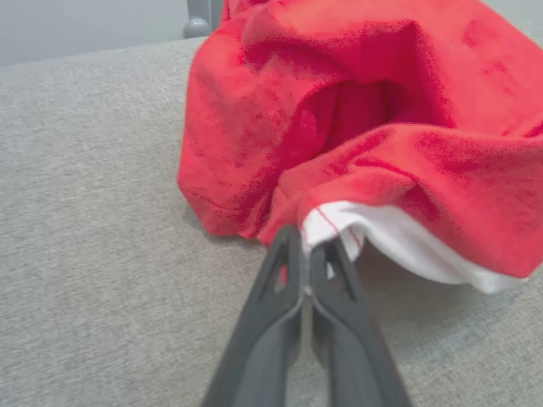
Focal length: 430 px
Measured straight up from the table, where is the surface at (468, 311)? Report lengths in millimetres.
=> It's 0 millimetres up.
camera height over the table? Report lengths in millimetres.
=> The camera is at 169 millimetres.
